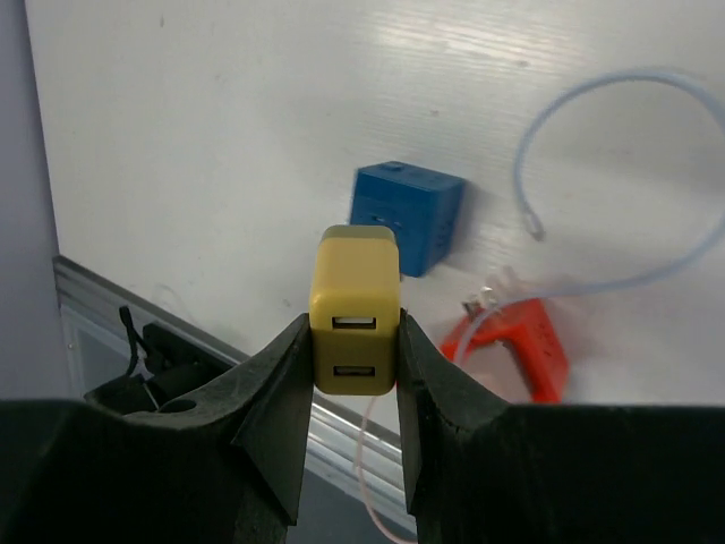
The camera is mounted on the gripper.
Question: Looking at this photo, what's the depth of the surface at [423, 246]?
Answer: About 28.0 centimetres.

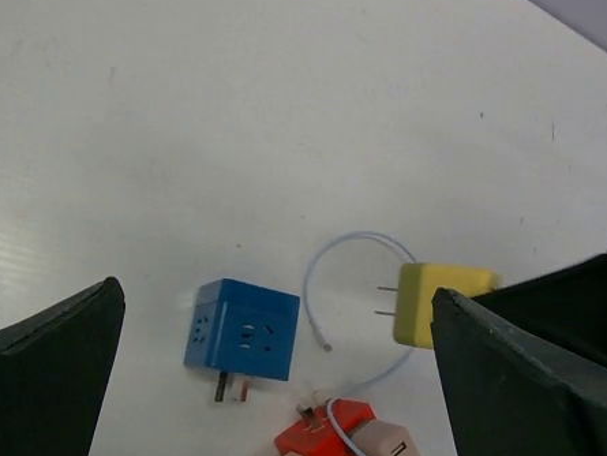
Question: Looking at this photo, what's the depth of the surface at [535, 369]?
Answer: About 8.9 centimetres.

